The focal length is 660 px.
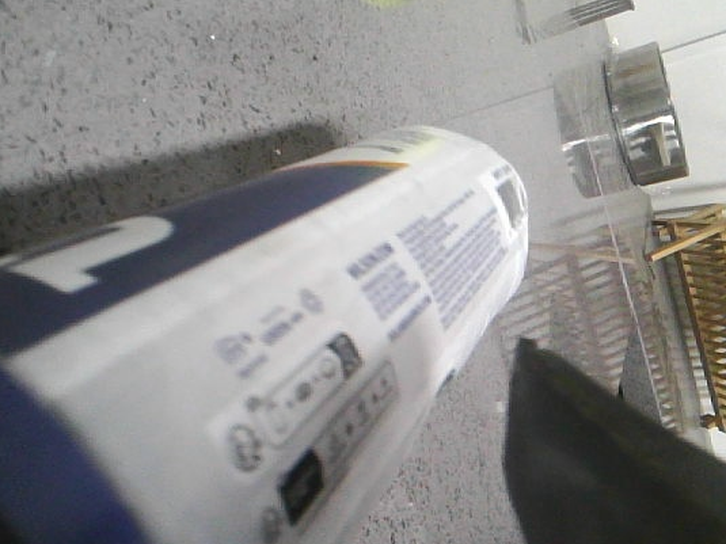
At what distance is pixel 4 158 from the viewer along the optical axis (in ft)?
0.463

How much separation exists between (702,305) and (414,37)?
3.602 ft

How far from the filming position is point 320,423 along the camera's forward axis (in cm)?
10.0

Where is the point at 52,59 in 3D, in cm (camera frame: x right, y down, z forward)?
(-7.5, -5.1, 15.6)

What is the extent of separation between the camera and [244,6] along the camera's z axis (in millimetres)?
231

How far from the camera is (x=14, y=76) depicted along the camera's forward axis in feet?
0.480

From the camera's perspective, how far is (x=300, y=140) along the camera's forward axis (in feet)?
0.809

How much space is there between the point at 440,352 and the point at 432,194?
39 mm

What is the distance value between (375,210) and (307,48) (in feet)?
0.503

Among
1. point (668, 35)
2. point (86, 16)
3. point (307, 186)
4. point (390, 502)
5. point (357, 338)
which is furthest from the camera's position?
point (668, 35)

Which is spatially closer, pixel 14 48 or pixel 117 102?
pixel 14 48

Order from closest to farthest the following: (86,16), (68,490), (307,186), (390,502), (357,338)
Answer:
(68,490) < (357,338) < (307,186) < (86,16) < (390,502)

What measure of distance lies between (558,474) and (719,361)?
1354 millimetres

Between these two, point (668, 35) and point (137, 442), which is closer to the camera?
point (137, 442)

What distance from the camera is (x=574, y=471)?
89mm

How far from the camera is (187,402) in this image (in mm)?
91

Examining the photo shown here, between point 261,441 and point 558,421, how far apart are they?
4.0cm

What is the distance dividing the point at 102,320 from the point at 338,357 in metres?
0.036

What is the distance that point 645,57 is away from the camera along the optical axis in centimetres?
112.7

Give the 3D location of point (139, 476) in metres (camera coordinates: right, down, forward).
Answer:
(-0.028, 0.025, 0.083)

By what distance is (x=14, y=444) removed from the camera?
80mm

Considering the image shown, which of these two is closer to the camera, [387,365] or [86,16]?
[387,365]

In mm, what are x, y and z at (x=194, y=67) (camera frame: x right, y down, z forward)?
(-52, -63, 201)
